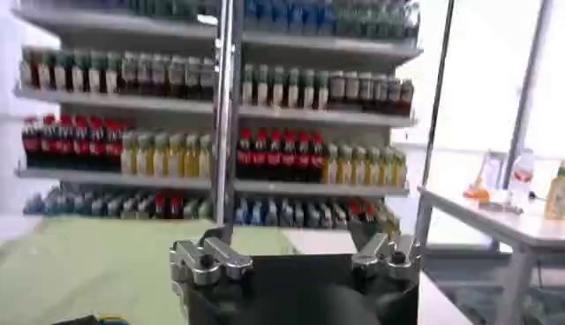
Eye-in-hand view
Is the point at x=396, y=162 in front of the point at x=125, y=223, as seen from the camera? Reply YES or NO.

NO

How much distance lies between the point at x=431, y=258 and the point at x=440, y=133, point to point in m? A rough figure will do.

About 0.9 metres, straight-line.

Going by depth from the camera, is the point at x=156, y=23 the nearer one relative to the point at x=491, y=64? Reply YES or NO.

YES

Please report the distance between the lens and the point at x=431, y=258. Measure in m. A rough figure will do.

Depth: 2.1 metres.

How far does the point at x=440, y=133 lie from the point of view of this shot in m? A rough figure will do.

About 2.1 metres.

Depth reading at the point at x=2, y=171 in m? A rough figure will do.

I'd say 1.9 metres.

